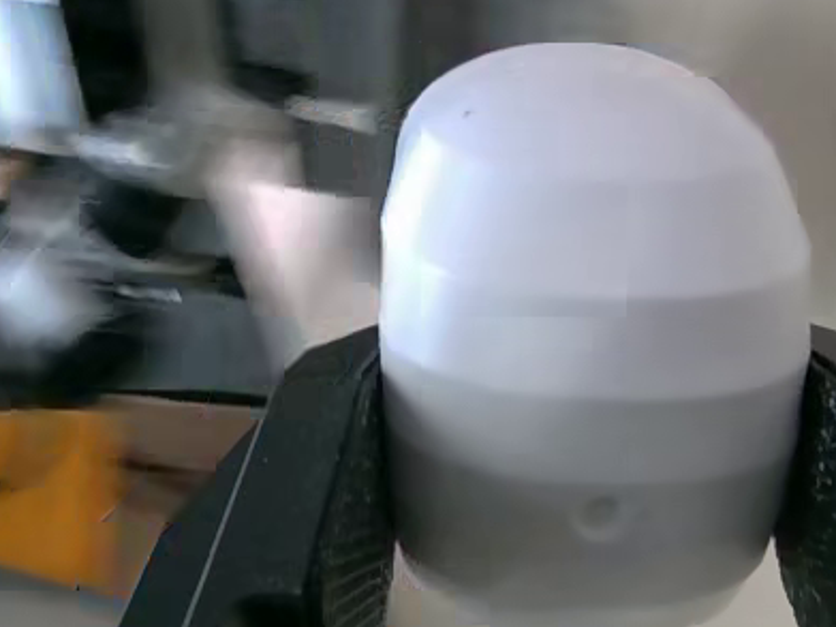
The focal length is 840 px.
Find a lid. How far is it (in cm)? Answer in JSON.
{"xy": [599, 326], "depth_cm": 7.0}
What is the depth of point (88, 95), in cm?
18.2
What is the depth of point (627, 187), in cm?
7.4
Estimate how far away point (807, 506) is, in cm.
8.0
